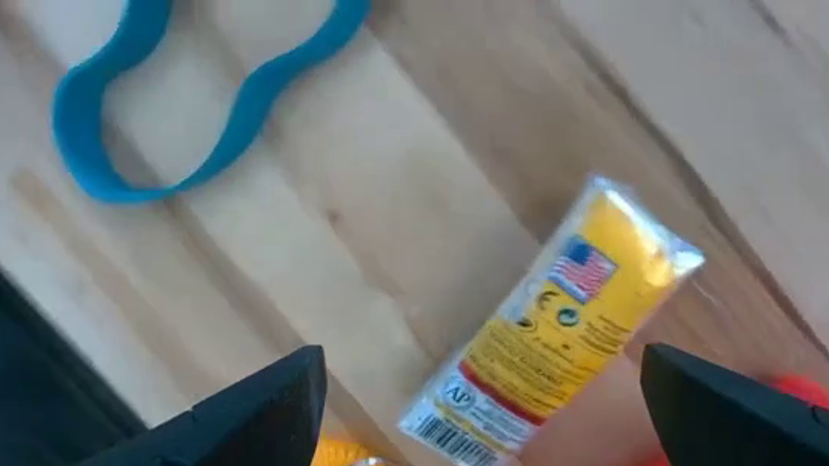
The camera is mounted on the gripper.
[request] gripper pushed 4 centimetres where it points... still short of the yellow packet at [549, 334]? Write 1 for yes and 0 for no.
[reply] 0
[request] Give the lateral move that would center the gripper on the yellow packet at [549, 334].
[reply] 16 millimetres right
